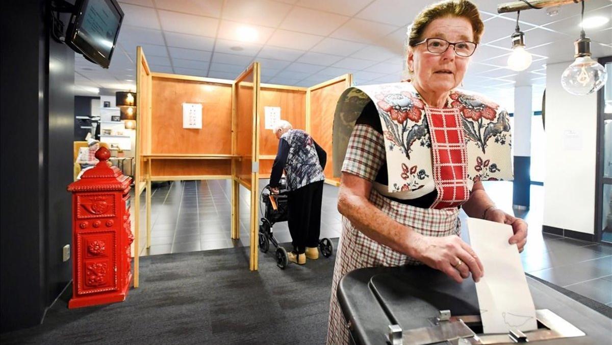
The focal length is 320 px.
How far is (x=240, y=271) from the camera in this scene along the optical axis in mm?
3260

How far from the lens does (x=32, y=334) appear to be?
7.01ft

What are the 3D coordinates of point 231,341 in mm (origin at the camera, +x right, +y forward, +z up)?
(-490, 2098, -1103)

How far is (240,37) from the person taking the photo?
4621mm

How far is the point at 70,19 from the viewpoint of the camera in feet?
8.09

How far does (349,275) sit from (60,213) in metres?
2.80

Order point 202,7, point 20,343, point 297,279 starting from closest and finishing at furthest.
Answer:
1. point 20,343
2. point 297,279
3. point 202,7

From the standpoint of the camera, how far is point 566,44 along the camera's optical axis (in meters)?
4.34

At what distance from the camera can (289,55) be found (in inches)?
219

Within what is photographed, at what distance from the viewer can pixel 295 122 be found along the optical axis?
449 centimetres

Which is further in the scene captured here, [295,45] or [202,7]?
[295,45]

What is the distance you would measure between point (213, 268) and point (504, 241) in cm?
311

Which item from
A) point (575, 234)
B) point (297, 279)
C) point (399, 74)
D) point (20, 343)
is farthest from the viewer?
point (399, 74)

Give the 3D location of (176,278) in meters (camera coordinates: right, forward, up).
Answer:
(-1.25, 3.08, -1.02)

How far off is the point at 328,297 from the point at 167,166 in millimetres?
2576

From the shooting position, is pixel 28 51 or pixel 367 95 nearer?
pixel 367 95

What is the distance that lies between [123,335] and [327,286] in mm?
1643

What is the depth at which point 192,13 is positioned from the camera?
383 cm

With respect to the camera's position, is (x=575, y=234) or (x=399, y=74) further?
(x=399, y=74)

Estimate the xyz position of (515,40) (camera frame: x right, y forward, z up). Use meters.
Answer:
(1.75, 2.66, 1.10)

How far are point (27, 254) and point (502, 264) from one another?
2.79m

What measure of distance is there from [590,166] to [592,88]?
3.08 m

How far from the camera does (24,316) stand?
2.20 meters
